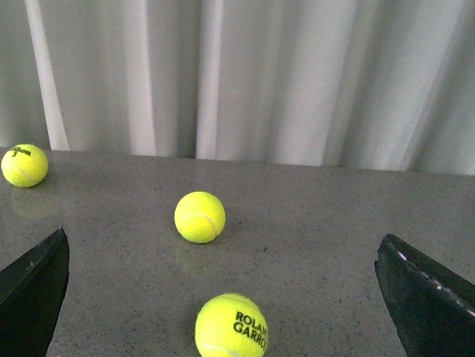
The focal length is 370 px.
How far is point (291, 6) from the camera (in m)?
0.566
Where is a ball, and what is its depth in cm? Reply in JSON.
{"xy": [230, 330], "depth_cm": 31.7}
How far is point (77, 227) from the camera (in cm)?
52.4
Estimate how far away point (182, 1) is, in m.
0.574
